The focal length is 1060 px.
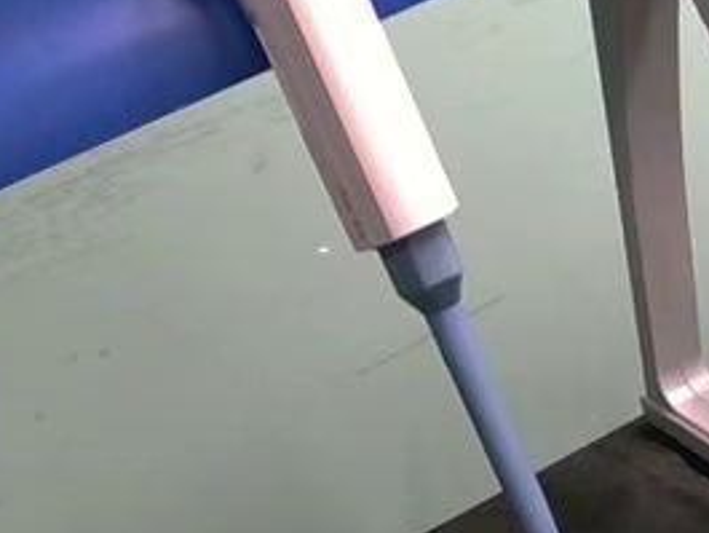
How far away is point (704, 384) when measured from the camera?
1.363 ft

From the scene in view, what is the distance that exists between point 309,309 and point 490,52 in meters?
0.21

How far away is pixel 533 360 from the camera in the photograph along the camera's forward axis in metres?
0.77

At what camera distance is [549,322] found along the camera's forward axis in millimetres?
770

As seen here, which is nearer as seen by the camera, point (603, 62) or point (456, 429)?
point (603, 62)

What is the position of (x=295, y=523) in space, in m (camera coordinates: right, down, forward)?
(-0.042, 0.183, 0.735)

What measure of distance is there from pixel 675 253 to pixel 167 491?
428mm

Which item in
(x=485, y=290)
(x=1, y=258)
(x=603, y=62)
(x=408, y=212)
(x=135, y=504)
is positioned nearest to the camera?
(x=408, y=212)

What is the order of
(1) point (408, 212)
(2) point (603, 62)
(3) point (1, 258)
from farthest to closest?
1. (3) point (1, 258)
2. (2) point (603, 62)
3. (1) point (408, 212)

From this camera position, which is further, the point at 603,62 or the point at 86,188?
the point at 86,188

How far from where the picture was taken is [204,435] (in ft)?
2.31

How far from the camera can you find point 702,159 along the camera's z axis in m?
0.79

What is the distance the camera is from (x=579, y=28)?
734 millimetres

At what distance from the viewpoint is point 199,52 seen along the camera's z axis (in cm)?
24.6

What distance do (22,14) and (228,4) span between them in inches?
1.80

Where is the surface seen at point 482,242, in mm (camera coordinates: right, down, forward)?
(89, -15, 742)

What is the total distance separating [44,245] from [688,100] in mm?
458

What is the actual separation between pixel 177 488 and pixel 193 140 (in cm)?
23.1

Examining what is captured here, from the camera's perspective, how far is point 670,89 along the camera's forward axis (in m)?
0.35

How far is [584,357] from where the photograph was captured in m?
0.78

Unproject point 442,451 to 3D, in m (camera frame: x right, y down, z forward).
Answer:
(0.064, 0.135, 0.761)

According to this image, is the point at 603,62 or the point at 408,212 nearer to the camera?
the point at 408,212
